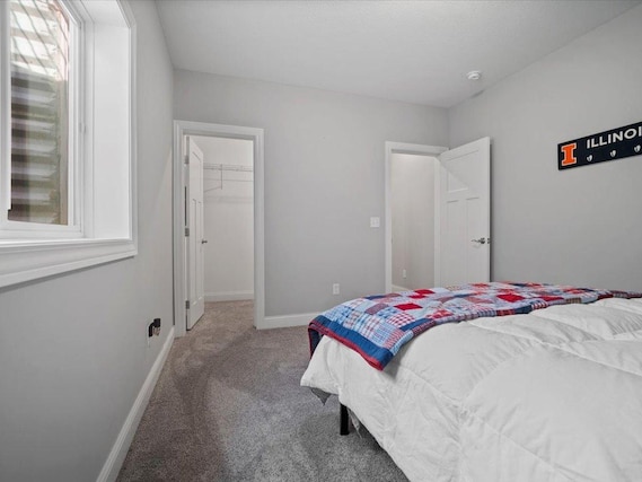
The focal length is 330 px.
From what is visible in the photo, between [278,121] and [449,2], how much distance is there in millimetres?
1734

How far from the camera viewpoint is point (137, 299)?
1.63m

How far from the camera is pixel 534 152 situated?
9.48 feet

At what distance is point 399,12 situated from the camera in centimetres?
225

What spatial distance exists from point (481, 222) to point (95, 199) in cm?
318

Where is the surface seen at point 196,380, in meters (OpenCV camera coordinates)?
(-0.78, 0.88, 2.06)

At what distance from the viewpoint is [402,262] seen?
495 cm

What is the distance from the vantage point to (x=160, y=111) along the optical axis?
2348 mm

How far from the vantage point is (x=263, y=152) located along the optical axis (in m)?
3.19

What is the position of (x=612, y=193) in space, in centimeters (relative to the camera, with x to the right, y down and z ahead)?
(212, -34, 234)

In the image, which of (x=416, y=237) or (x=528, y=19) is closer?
(x=528, y=19)

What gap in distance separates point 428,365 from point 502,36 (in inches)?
108

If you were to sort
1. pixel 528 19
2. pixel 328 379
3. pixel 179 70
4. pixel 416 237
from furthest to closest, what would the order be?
pixel 416 237
pixel 179 70
pixel 528 19
pixel 328 379

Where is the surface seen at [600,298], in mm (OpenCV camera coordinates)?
(1243, 255, 1433)

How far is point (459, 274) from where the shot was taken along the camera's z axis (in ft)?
11.6

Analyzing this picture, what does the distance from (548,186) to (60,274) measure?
3305 millimetres

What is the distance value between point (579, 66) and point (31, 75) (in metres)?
3.41

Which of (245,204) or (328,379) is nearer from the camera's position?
(328,379)

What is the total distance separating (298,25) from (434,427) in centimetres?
262

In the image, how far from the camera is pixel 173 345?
2732mm

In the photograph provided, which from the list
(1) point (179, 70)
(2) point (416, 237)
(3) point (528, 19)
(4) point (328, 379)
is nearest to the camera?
(4) point (328, 379)

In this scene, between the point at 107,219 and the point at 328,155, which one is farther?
the point at 328,155

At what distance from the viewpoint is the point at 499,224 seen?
3242 millimetres
